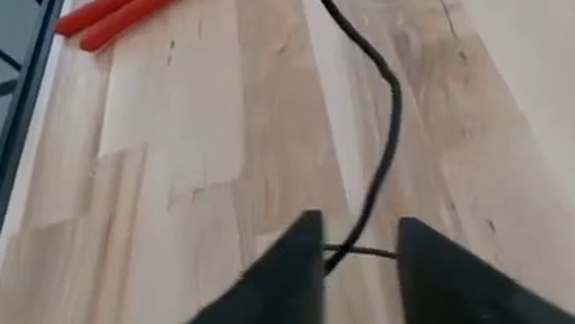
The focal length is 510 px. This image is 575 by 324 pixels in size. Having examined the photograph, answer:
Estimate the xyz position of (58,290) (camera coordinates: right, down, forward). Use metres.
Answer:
(-0.107, 0.060, 0.243)

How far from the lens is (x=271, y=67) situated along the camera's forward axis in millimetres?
289

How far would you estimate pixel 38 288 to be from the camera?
9.74 inches

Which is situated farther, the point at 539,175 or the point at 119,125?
the point at 119,125

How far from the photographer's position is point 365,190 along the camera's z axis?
226 millimetres

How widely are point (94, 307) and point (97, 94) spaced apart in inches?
5.59

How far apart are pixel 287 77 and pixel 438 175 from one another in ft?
0.343

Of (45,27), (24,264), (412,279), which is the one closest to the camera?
(412,279)

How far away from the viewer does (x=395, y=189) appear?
222mm

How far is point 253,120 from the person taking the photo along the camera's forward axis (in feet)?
0.883

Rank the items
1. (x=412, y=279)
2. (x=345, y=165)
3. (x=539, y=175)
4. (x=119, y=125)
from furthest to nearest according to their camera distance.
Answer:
(x=119, y=125) > (x=345, y=165) > (x=539, y=175) > (x=412, y=279)

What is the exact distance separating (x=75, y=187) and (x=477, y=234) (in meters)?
0.207

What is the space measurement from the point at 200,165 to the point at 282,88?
0.202ft

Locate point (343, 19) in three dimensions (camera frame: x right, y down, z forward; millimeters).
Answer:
(33, -84, 294)

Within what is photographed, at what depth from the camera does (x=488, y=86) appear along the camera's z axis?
0.238 metres

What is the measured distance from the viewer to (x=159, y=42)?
0.333 metres

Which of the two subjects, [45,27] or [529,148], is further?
[45,27]

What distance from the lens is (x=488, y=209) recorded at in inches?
8.03

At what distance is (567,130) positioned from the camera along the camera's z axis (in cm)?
21.3

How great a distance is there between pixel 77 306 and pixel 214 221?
72 mm

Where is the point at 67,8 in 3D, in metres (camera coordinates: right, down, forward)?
(-0.168, -0.118, 0.392)

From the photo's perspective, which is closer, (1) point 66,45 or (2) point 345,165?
(2) point 345,165

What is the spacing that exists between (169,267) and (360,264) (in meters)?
0.088
